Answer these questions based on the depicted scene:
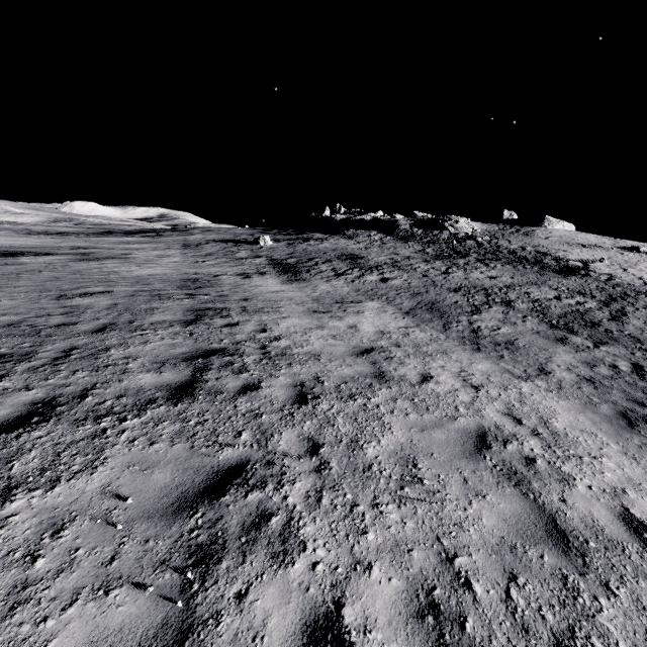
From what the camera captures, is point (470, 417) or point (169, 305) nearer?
point (470, 417)

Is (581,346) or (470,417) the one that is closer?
(470,417)

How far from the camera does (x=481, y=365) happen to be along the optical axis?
9172 mm

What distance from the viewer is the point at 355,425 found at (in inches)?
212

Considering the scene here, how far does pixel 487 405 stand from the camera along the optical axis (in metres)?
6.61

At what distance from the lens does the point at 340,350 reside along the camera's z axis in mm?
8883

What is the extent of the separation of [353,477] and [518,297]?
1725cm

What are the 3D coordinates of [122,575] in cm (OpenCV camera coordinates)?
(-174, 219, 281)

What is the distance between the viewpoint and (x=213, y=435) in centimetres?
472

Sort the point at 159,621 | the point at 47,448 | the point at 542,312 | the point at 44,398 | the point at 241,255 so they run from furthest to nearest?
the point at 241,255
the point at 542,312
the point at 44,398
the point at 47,448
the point at 159,621

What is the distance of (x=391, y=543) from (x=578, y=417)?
5.74m

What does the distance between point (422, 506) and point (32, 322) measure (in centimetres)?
994

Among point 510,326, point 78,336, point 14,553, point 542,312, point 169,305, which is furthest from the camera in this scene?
point 542,312

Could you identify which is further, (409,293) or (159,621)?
(409,293)

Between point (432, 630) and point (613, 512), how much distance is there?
3.19 metres

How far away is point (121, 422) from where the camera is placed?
4.77 m

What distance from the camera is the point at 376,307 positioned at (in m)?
14.6

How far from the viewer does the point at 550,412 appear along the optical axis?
22.2 feet

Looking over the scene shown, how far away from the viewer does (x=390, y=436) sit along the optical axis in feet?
17.1

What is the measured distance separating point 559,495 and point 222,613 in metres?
4.33

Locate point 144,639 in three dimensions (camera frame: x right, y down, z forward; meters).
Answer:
(-1.34, 2.36, 2.42)

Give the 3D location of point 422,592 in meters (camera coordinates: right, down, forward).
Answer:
(0.90, 2.47, 2.96)

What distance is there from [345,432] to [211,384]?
2.73 meters
